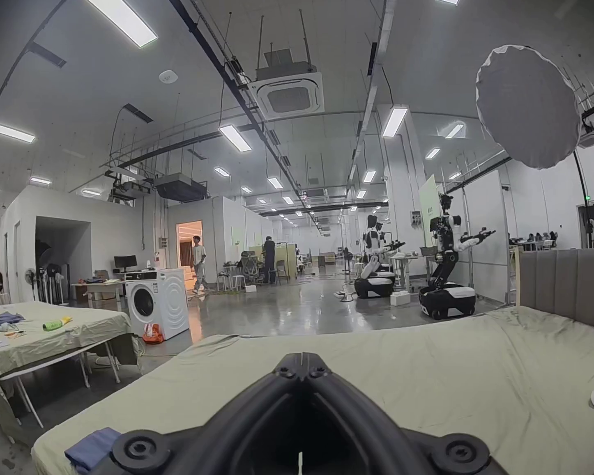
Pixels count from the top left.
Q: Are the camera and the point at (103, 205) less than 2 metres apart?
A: no
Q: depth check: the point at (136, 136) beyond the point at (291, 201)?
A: no
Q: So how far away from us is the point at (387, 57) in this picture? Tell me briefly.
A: About 4.10 metres from the camera.
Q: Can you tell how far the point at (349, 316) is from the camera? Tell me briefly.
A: Looks like 3.09 metres.
